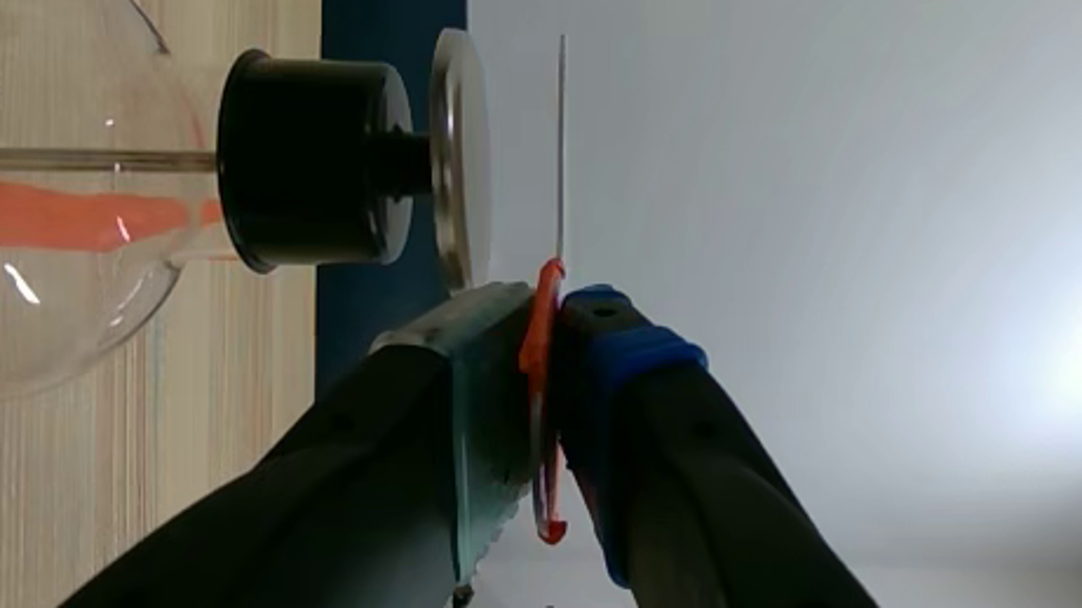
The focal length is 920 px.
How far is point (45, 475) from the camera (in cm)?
28.8
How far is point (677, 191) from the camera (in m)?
1.462
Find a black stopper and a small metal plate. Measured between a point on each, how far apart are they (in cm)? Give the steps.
Black stopper: pixel (322, 163), depth ≈ 15.6 cm
Small metal plate: pixel (458, 85), depth ≈ 15.3 cm
Difference across the image ≈ 2.7 cm
Depth difference = 15.6 - 15.3 = 0.3 cm
Straight-line distance = √(difference across the image² + depth difference²) = √(2.7² + 0.3²) = 2.7 cm
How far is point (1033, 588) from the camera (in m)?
2.696
